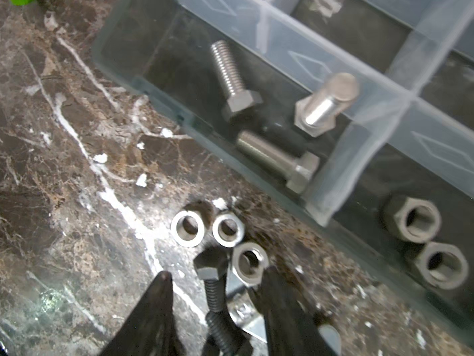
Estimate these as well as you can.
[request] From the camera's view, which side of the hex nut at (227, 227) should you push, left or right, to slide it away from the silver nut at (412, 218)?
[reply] right
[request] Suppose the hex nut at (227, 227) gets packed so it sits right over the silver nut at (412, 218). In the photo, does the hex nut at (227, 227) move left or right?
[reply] right
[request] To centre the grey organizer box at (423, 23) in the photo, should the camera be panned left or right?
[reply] right
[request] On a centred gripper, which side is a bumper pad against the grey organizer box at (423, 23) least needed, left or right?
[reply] left
